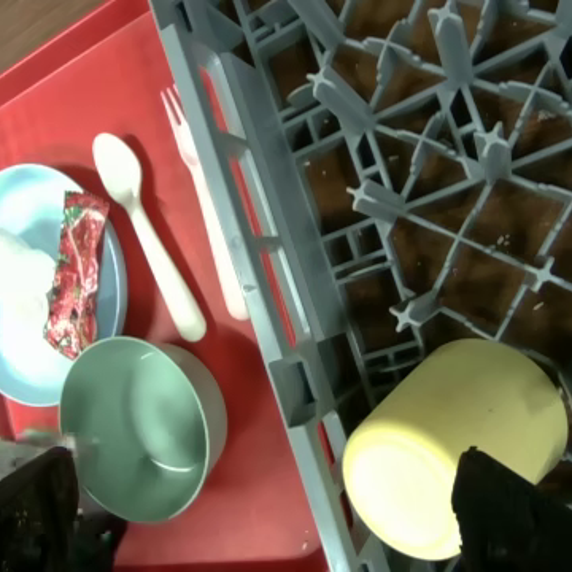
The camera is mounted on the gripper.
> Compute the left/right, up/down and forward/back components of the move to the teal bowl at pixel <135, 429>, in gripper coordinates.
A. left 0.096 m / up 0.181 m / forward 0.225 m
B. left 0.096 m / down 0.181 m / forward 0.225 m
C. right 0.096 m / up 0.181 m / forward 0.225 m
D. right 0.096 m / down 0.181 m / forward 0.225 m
B
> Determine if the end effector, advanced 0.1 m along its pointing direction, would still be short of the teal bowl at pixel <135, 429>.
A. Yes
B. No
A
